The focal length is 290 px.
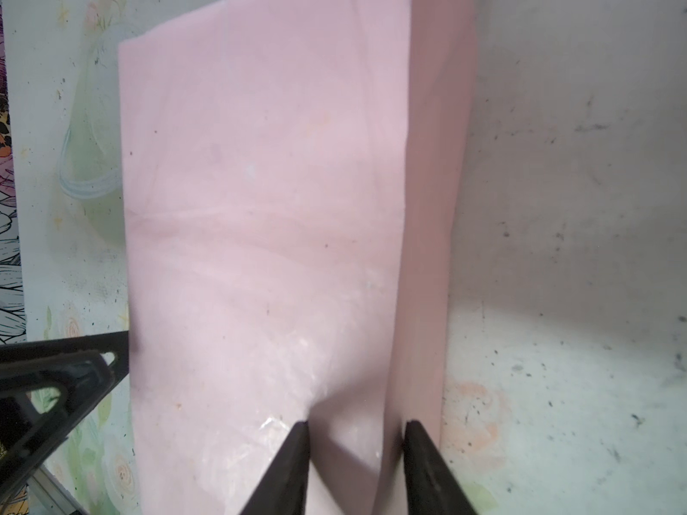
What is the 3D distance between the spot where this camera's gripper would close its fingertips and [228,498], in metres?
0.060

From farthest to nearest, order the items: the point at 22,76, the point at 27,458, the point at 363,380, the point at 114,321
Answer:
the point at 22,76 → the point at 114,321 → the point at 27,458 → the point at 363,380

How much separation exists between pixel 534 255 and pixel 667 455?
8.6 cm

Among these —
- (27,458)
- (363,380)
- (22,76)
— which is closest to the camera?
(363,380)

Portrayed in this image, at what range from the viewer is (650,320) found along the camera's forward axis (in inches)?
4.11

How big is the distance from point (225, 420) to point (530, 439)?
13.3 cm

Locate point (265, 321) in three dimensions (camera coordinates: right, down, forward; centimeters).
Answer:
(-2.4, 1.9, 9.2)

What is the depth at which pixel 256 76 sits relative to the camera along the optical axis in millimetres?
87

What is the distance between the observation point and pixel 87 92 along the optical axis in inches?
12.98

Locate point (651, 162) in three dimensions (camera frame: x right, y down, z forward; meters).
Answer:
(0.116, -0.033, 0.104)

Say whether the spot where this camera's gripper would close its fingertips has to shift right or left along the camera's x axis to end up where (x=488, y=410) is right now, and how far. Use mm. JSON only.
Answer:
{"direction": "right", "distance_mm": 67}

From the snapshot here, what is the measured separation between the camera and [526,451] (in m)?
0.126

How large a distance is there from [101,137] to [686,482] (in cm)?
48.2

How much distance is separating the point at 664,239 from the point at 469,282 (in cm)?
7.1

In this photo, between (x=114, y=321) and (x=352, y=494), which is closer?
(x=352, y=494)

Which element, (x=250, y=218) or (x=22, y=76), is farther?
(x=22, y=76)

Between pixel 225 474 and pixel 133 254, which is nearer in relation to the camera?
pixel 225 474

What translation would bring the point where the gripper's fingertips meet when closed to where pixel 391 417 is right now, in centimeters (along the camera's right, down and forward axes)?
(1.0, -1.3, -1.2)

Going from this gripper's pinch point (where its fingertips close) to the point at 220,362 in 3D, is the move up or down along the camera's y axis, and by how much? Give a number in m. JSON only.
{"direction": "up", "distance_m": 0.019}

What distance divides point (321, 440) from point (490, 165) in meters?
0.127

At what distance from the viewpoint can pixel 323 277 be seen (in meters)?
0.081

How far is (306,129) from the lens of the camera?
0.262 feet

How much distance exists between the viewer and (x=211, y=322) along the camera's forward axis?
0.350 feet

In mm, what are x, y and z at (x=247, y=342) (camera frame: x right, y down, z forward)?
(-32, 27, 97)

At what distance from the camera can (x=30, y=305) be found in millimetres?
461

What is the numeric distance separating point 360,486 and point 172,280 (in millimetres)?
98

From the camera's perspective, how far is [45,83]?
0.384 meters
